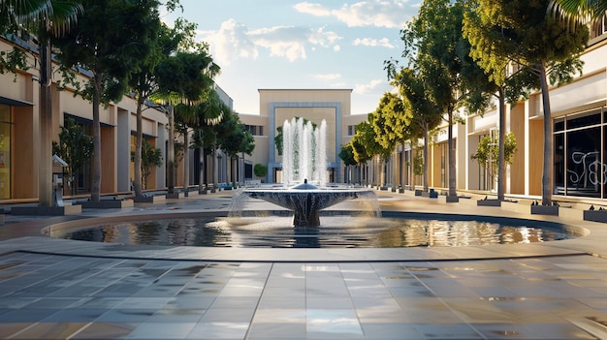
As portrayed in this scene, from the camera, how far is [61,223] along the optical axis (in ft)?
50.2

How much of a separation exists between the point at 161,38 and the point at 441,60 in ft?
44.4

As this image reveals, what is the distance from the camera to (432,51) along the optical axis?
28750 millimetres

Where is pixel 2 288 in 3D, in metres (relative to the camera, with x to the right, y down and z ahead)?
(-3.57, 1.40, 6.89)

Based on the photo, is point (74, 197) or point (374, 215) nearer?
point (374, 215)

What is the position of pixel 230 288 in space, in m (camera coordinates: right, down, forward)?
(-0.86, 1.39, 6.82)

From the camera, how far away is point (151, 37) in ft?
74.9

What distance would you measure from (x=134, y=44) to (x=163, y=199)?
34.5 ft

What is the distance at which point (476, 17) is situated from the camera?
2358 cm

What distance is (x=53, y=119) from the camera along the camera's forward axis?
2988cm

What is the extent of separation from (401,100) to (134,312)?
35.0 metres

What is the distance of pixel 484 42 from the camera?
2070 cm

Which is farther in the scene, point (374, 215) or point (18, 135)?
point (18, 135)

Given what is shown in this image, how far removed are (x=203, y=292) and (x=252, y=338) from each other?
195 cm

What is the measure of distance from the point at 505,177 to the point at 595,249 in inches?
1134

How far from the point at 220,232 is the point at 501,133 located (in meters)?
15.1

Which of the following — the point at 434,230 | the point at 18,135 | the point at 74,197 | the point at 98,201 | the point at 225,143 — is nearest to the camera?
the point at 434,230

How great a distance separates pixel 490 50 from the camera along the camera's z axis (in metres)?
20.7

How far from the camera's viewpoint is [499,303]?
6.07 metres

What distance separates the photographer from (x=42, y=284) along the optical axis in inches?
279

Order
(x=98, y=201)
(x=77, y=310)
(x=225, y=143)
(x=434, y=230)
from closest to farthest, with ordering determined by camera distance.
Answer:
(x=77, y=310) → (x=434, y=230) → (x=98, y=201) → (x=225, y=143)

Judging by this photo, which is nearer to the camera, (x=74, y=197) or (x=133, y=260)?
(x=133, y=260)

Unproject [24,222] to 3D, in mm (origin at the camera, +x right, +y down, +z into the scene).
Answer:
(-7744, 1454, 16156)
